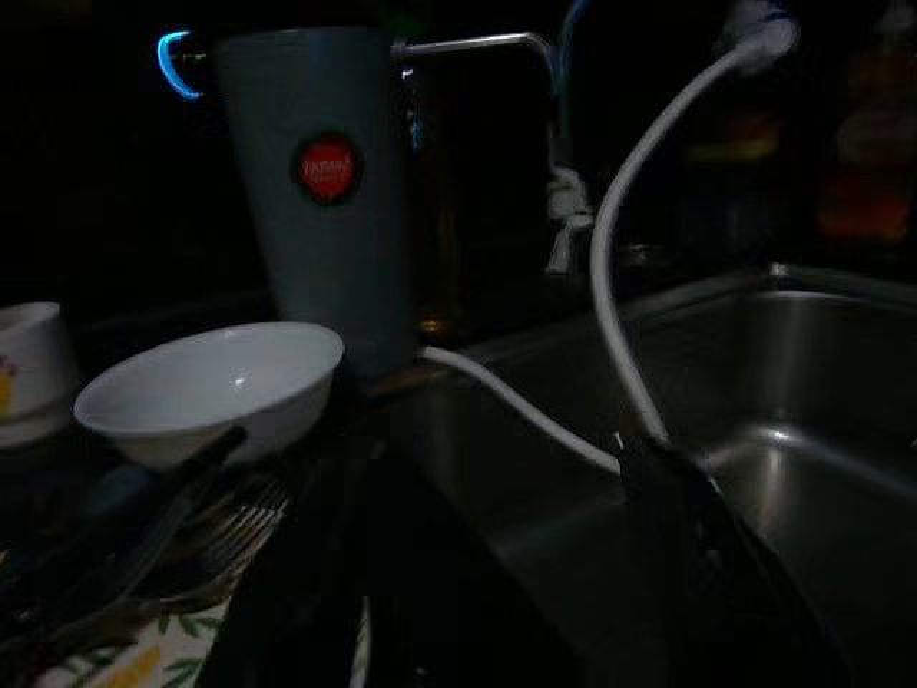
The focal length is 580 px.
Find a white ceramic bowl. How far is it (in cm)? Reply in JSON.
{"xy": [260, 379], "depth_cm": 38.8}
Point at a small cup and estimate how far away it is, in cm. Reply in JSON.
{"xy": [39, 371], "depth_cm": 37.5}
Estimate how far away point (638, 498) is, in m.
0.094
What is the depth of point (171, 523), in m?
0.219
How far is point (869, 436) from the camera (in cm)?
56.3
